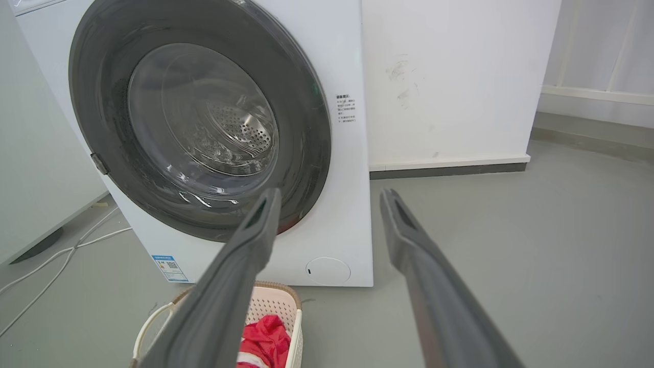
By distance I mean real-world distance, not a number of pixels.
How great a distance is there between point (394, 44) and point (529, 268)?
824 mm

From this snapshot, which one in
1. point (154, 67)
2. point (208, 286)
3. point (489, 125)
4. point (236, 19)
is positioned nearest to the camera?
point (208, 286)

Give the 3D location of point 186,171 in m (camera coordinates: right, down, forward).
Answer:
(-0.318, -0.024, 0.581)

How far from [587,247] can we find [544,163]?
531 mm

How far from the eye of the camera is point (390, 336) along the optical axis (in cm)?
58.1

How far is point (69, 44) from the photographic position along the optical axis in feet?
1.395

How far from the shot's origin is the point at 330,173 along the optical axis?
0.495 m

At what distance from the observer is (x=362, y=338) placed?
58.7 cm

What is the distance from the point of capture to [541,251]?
720 mm

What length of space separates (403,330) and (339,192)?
1.223 feet

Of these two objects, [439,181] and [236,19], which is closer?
[236,19]

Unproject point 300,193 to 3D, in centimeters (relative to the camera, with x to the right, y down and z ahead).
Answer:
(-4.6, 2.2, 48.1)

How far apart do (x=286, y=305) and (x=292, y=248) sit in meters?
0.127

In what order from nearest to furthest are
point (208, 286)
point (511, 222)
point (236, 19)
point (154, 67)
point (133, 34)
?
point (208, 286), point (236, 19), point (133, 34), point (154, 67), point (511, 222)

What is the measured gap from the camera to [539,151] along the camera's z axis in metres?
1.200

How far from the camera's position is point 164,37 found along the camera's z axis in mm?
392

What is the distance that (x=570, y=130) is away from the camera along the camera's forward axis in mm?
1264

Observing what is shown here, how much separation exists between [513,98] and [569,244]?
1.787 ft

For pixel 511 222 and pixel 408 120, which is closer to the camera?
pixel 511 222

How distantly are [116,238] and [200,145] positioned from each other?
0.849 m

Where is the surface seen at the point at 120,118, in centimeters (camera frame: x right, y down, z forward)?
(-39.6, -12.3, 48.3)

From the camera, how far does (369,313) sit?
2.084 feet

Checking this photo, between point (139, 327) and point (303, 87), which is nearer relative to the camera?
point (303, 87)
